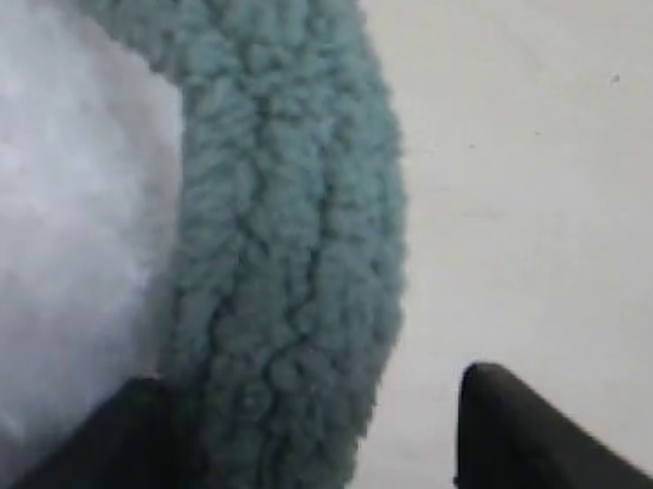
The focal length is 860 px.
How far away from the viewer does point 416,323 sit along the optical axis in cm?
32.0

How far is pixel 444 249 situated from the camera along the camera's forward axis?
1.066 ft

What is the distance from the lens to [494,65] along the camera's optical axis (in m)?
0.34

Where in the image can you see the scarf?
[283, 198]

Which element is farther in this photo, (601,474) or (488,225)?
(488,225)

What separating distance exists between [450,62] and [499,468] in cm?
24.8

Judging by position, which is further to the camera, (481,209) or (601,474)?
(481,209)

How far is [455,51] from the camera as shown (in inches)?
12.97

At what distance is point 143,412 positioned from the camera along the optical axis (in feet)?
0.34

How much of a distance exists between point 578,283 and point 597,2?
112mm

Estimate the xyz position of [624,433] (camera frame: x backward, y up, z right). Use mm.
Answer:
(-349, -74, 116)

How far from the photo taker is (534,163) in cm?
33.9

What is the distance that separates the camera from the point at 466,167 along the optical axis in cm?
32.9

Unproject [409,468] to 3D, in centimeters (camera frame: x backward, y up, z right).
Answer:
(-31.7, -8.1, 3.0)

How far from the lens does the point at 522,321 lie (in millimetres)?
335

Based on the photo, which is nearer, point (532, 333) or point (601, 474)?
point (601, 474)

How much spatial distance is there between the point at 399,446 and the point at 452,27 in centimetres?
15.7
